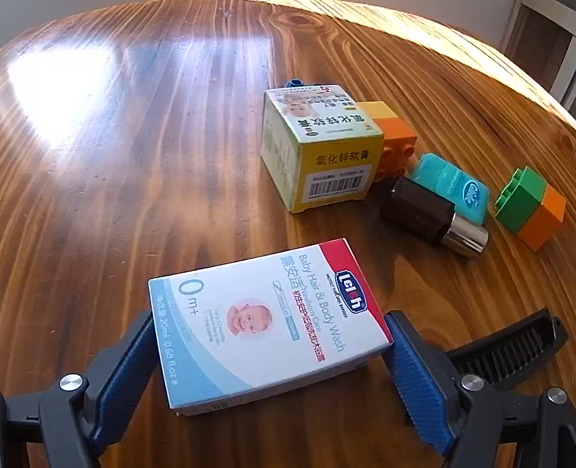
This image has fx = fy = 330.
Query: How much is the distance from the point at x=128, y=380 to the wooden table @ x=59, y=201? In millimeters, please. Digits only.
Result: 131
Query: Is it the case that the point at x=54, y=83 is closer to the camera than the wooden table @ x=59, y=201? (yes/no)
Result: No
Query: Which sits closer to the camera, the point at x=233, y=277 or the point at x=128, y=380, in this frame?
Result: point at x=128, y=380
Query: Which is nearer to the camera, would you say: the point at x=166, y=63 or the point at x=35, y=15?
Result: point at x=166, y=63
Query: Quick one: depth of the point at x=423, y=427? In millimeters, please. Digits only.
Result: 75
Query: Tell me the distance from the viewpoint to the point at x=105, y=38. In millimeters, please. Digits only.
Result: 324
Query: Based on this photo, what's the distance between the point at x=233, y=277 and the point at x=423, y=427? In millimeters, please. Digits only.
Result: 78
